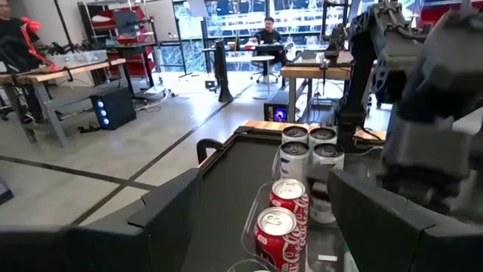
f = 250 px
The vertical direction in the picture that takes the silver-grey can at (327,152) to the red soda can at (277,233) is down.
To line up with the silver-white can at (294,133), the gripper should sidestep right.
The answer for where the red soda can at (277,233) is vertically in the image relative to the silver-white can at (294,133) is down.
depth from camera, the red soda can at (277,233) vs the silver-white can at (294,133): closer
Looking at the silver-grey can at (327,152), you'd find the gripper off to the left in this shot.
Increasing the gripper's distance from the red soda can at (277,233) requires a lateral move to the left.
